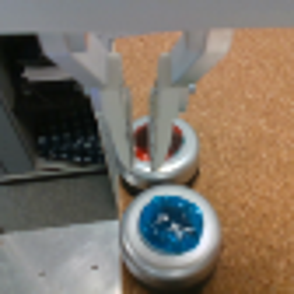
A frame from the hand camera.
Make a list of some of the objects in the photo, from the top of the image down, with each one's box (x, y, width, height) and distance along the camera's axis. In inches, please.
1. silver tin with blue top: [119, 116, 81, 73], 10.9 in
2. silver tin with blue top: [119, 186, 101, 104], 9.0 in

